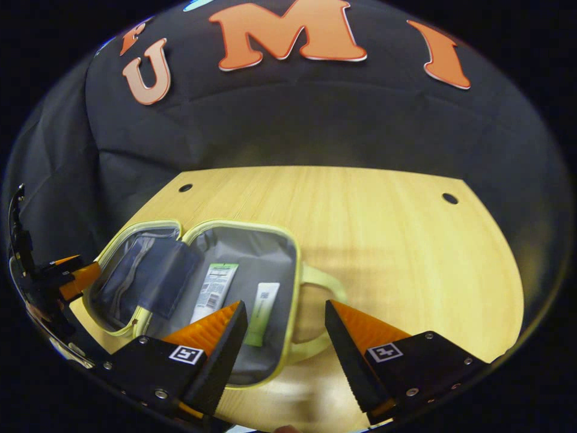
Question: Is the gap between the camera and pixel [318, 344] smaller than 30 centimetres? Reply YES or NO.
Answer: YES.

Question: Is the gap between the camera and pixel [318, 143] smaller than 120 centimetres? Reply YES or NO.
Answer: YES.

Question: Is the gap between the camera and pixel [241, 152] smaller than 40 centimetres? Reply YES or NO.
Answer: NO.

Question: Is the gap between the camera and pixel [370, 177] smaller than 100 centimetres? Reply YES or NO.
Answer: YES.

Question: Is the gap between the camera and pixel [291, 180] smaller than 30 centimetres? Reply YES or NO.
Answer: NO.

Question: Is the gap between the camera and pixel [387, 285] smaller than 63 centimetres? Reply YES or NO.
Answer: YES.

